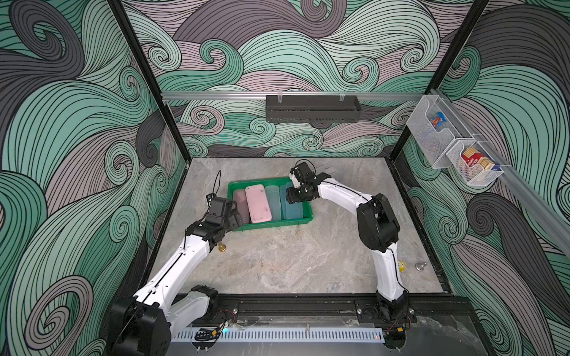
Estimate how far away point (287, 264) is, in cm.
85.7
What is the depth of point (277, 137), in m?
1.176
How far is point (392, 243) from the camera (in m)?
0.589
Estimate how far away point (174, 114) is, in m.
1.061
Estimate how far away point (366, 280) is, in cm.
81.7
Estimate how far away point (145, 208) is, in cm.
89.3
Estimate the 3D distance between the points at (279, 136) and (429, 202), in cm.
78.6
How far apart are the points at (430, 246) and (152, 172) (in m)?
1.269
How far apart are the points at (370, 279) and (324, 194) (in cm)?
40.7
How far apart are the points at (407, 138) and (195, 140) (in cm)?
113.9
